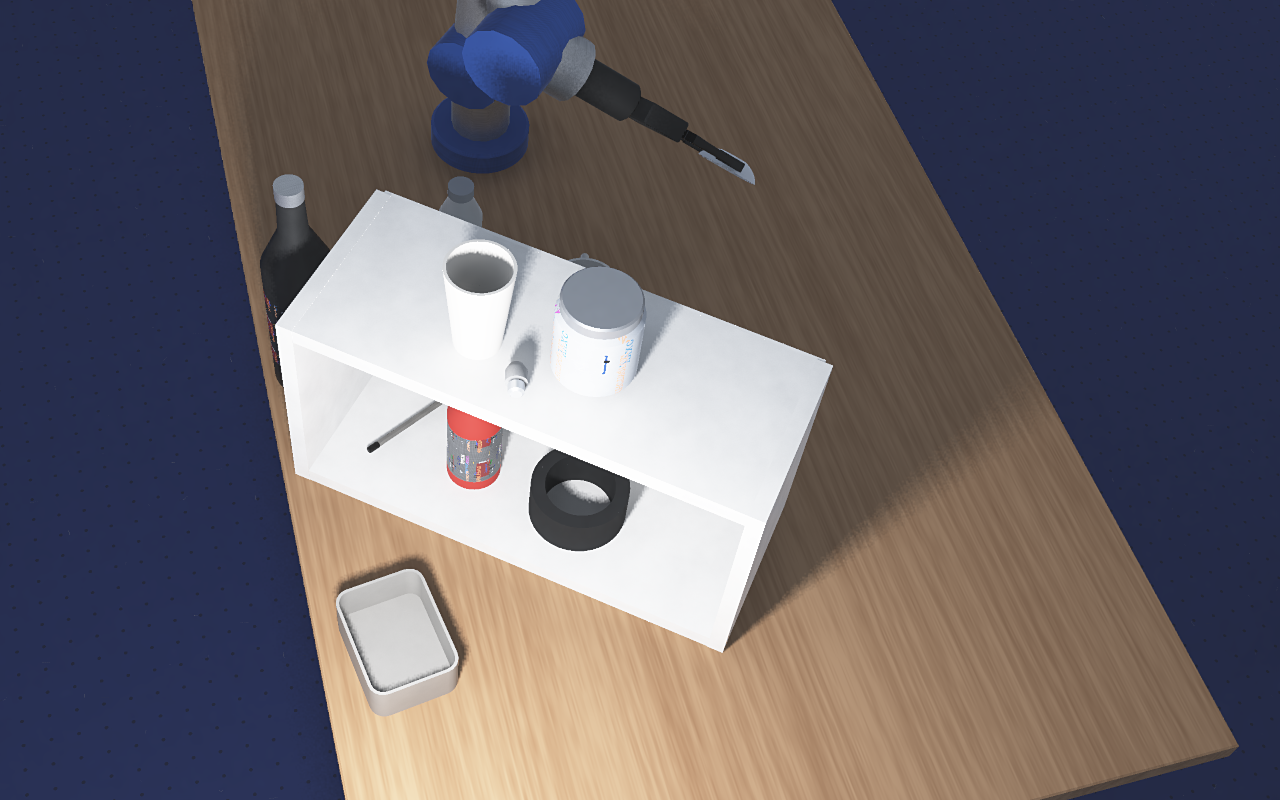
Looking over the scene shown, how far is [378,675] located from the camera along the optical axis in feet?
4.973

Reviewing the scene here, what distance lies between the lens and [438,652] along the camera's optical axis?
1538 mm

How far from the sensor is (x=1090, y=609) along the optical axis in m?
1.656

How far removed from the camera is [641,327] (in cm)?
138.1

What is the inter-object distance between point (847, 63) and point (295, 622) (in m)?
1.252

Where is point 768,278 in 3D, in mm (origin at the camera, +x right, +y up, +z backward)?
(161, 152, -1892)

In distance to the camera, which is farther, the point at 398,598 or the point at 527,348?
the point at 398,598

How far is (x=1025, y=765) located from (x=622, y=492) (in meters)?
0.499

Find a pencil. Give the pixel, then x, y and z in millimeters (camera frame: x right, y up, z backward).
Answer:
(403,427), at (-262, -30, -1670)

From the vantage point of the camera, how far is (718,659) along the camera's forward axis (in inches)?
61.85

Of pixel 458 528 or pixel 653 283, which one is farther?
pixel 653 283

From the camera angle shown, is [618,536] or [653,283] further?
[653,283]

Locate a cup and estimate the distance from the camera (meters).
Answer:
(479, 310), 1.371 meters

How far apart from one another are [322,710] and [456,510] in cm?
91.1

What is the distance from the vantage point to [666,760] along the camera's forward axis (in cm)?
149.9

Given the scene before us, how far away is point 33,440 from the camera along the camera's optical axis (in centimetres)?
262.9

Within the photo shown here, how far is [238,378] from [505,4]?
1342mm

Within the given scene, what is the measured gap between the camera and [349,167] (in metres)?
1.926

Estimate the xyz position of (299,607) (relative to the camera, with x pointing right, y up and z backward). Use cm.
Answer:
(-56.4, -34.4, -249.6)
